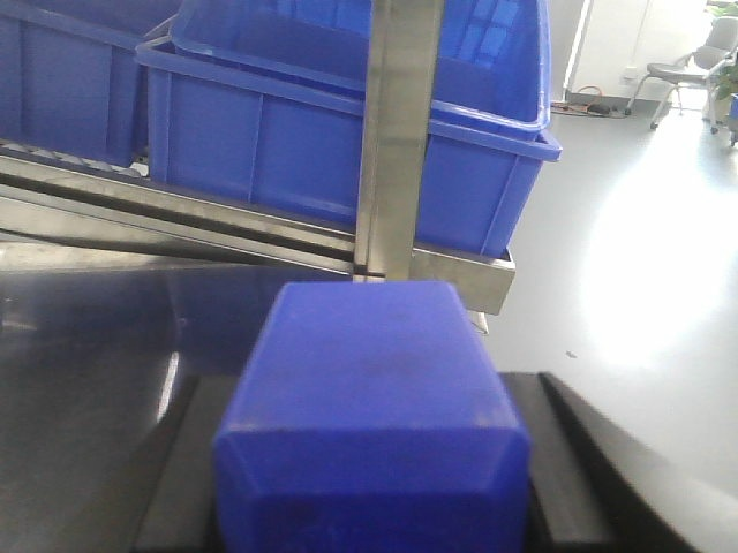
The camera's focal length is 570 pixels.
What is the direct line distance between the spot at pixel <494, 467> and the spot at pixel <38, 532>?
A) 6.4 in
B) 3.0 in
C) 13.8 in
C

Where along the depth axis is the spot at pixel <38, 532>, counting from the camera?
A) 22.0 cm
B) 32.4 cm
B

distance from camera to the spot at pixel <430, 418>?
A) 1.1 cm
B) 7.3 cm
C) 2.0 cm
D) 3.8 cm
B

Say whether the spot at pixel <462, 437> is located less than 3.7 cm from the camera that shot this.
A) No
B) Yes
A

